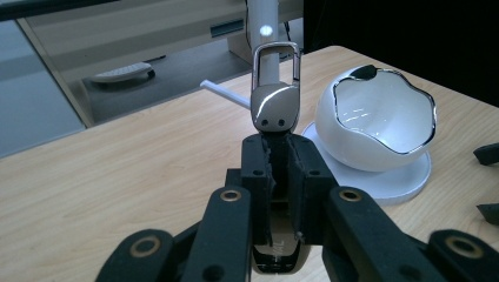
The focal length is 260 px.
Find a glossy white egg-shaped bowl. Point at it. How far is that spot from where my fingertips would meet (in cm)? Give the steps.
Where the fingertips would meet: at (271, 158), depth: about 11.4 cm
Glossy white egg-shaped bowl: at (379, 127), depth: about 34.9 cm
Forward = object depth - fingertip depth = 34.9 - 11.4 = 23.5 cm
Right of the fingertips: about 16.8 cm
Down from the fingertips: about -2.6 cm
Straight-line distance = sqrt(forward^2 + right^2 + down^2) = sqrt(23.5^2 + 16.8^2 + (-2.6)^2) = 29.0 cm
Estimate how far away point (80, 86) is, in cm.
154.7
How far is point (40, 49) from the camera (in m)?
1.094
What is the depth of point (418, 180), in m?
0.301
